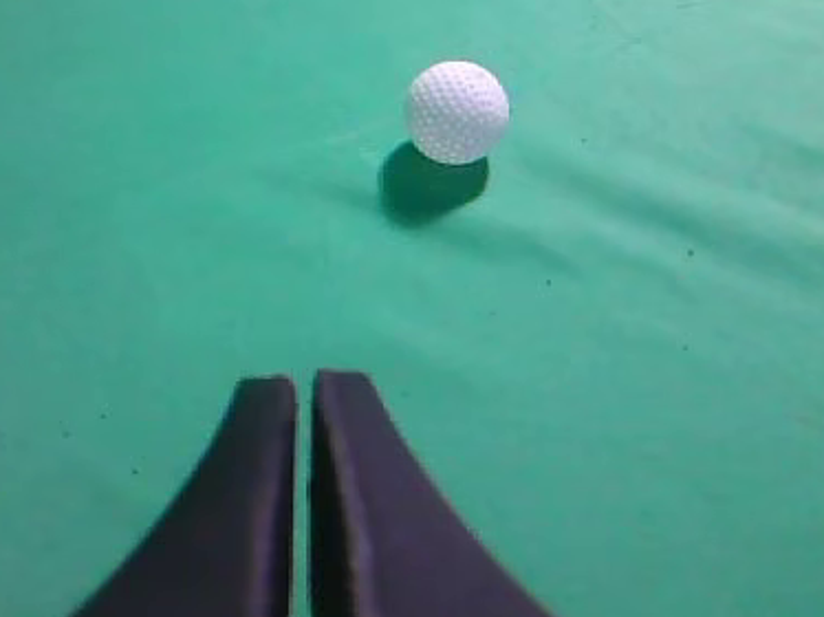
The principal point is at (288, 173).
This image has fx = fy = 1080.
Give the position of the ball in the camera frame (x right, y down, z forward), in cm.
(6.3, -2.7, 40.3)
